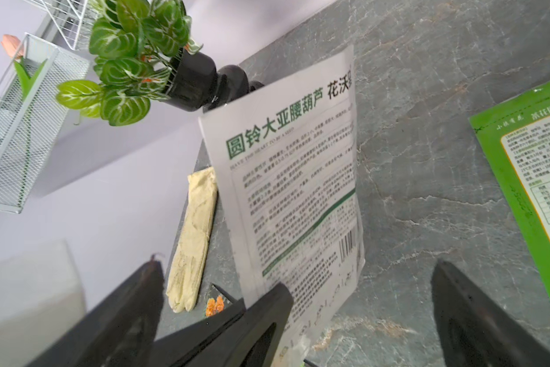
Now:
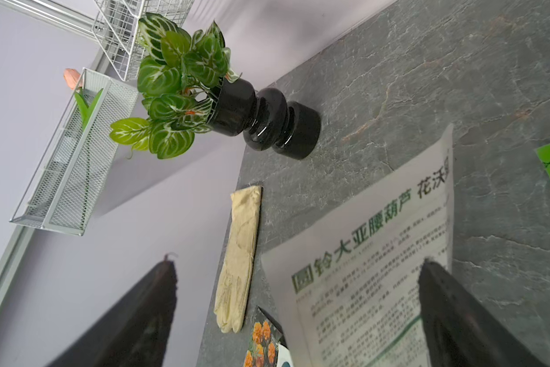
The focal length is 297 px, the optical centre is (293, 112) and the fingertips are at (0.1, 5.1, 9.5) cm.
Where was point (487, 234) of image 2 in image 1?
[425, 195]
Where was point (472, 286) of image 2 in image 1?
[411, 242]
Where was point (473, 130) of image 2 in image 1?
[418, 104]
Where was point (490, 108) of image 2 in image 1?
[434, 84]
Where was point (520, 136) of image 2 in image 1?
[457, 108]
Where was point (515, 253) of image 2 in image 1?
[448, 209]
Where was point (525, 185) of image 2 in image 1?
[459, 150]
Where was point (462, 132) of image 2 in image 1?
[409, 107]
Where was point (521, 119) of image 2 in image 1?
[459, 93]
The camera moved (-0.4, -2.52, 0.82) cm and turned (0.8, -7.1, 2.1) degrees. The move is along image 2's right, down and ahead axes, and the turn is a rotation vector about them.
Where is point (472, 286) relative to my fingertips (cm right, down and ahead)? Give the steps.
In image 1: (411, 242)
Lens distortion: small
With the camera's turn undone = (411, 242) rotated by (-0.8, 7.1, -2.1) degrees = (462, 250)
Disparity in y = 250 - 286 = -36 px
Pixels from centre = 250 - 112 = 138 px
Depth = (focal length * move down - pixels from centre * move ahead) / disparity = (297 * (-2.52) - 138 * 0.82) / (-36) = (-748.44 - 113.16) / (-36) = -861.6 / (-36) = 23.9 cm
Right of the camera: about 14.4 cm
Down from the camera: about 13.1 cm
From the fingertips = (right, down, depth) - fingertips = (14.4, 13.1, 23.9) - (0.1, 5.1, 9.5) = (14.3, 8.0, 14.4) cm
Between the fingers? no
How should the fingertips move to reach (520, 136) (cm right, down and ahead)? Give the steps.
In image 1: (457, 108)
Lens distortion: small
With the camera's turn undone = (457, 108) rotated by (-0.8, 7.1, -2.1) degrees = (509, 105)
Disparity in y = 105 - 136 = -31 px
Pixels from centre = 105 - 112 = -7 px
Depth = (focal length * move down - pixels from centre * move ahead) / disparity = (297 * (-2.52) - (-7) * 0.82) / (-31) = (-748.44 - (-5.74)) / (-31) = -742.7 / (-31) = 24.0 cm
Right of the camera = (x - centre x) * depth / focal length = (520 - 293) * 24.0 / 297 = 18.3 cm
Down from the camera = (y - centre y) * depth / focal length = (136 - 112) * 24.0 / 297 = 1.9 cm
From the fingertips = (right, down, depth) - fingertips = (18.3, 1.9, 24.0) - (0.1, 5.1, 9.5) = (18.2, -3.2, 14.5) cm
Between the fingers? no
